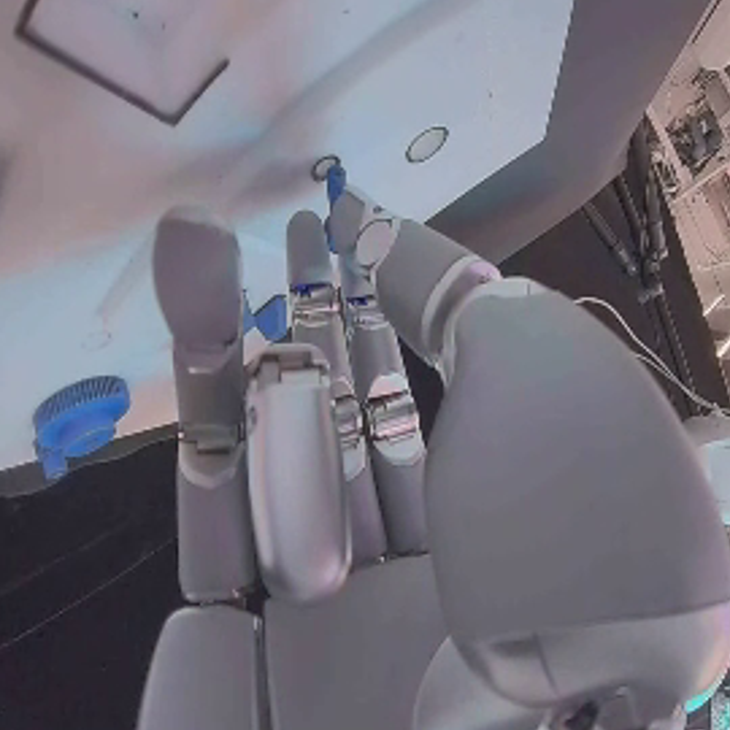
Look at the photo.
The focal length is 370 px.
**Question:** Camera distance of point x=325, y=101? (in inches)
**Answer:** About 4.2 in from the camera.

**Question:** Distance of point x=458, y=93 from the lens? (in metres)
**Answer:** Close to 0.133 m.

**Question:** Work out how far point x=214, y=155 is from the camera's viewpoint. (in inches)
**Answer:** About 4.2 in from the camera.

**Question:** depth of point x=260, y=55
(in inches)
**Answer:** 3.2 in from the camera.

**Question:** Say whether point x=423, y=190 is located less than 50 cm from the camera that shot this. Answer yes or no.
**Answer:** Yes.

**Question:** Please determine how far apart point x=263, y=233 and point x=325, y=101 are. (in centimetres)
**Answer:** My estimate is 6.2 cm.

